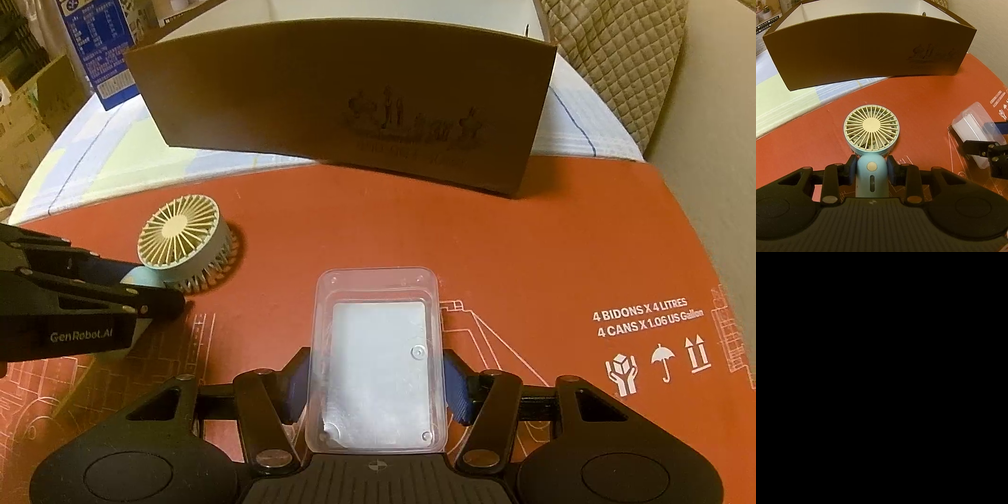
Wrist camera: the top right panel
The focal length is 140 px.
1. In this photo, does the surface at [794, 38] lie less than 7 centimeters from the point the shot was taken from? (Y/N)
N
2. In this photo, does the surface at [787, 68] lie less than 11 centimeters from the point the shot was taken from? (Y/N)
N
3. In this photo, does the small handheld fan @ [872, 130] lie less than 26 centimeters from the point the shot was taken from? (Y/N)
Y
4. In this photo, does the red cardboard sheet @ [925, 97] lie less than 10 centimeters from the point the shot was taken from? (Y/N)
N
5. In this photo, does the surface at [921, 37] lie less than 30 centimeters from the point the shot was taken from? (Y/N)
Y
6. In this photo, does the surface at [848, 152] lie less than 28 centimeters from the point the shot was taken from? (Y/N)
Y
